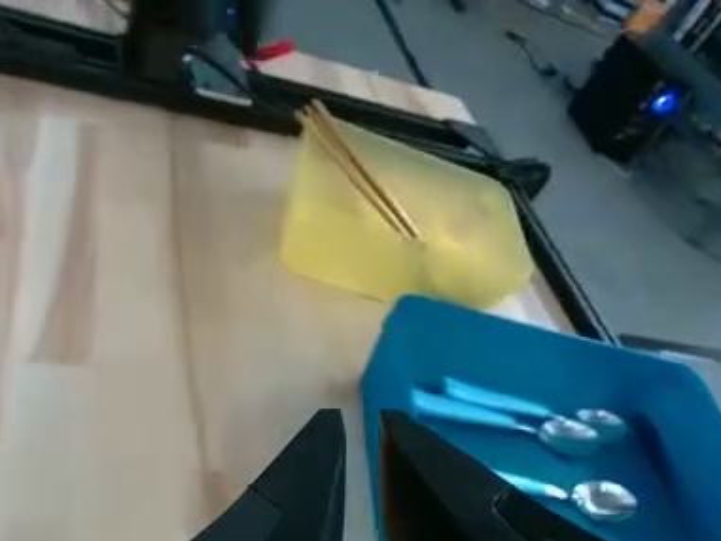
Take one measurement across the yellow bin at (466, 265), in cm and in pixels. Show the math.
Real size ≈ 18.8 cm
Edge pixels: (291, 187), (532, 268)
Size in pixels = √((532 - 291)² + (268 - 187)²) = 254 px
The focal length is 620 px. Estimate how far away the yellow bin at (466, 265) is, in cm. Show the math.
Depth = focal length · real size / size in pixels = 620 · 18.8 / 254 = 45.9 cm
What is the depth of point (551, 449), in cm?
43.3
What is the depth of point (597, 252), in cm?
251.8
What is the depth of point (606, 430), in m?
0.455
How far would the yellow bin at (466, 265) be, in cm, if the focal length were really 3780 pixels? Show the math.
Depth = focal length · real size / size in pixels = 3780 · 18.8 / 254 = 279.8 cm
